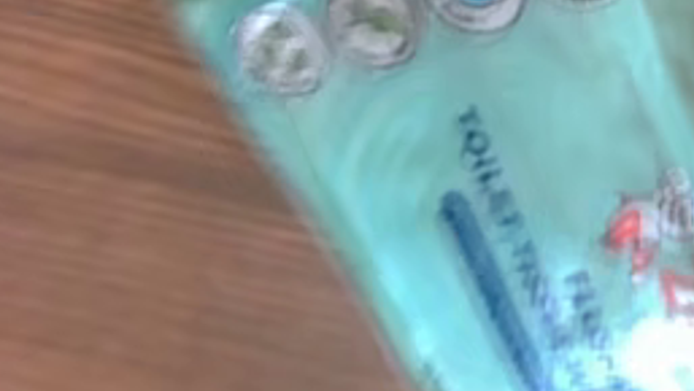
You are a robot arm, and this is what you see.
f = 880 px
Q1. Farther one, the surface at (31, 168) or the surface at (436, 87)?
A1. Farther: the surface at (31, 168)

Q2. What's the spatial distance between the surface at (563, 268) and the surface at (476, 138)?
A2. Close to 23 millimeters.

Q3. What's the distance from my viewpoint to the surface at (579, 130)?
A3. Somewhere near 109 millimeters.

